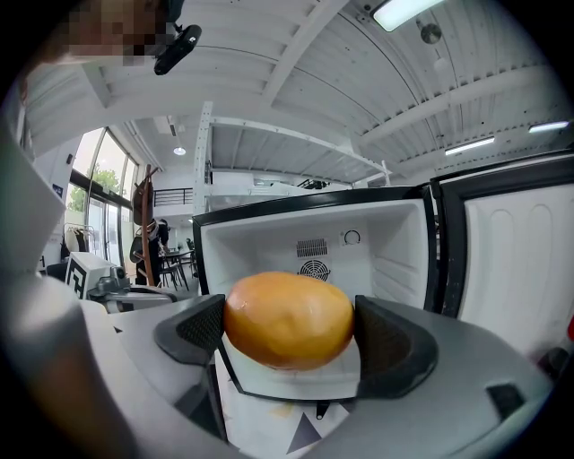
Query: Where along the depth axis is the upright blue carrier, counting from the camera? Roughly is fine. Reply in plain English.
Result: I don't see any upright blue carrier in this image.
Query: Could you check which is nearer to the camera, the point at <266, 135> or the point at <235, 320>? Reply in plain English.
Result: Going with the point at <235, 320>.
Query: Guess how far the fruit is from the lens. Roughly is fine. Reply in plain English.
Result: I'd estimate 0.06 meters.
